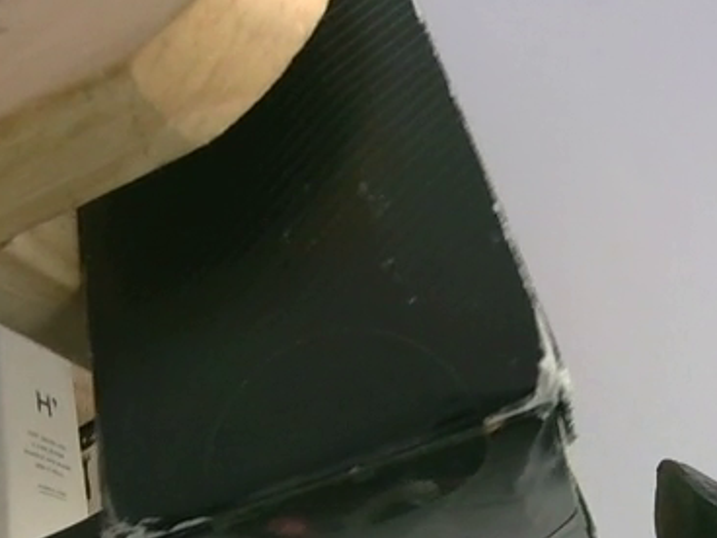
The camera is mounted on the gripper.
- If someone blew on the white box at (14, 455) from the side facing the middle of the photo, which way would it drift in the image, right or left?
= left
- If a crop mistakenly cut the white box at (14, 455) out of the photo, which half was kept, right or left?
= right
